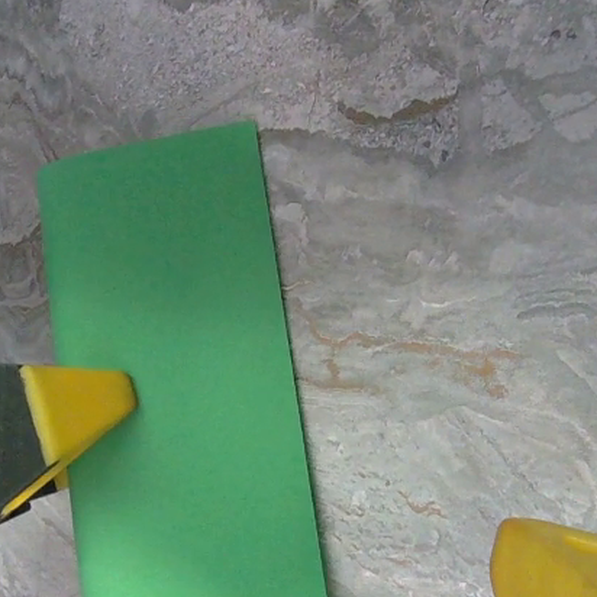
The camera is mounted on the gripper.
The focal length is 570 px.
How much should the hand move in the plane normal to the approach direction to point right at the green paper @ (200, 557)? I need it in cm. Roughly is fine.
You'd move 1 centimetre left and 9 centimetres down.
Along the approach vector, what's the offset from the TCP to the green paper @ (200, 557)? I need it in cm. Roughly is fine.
Looks like 9 centimetres.
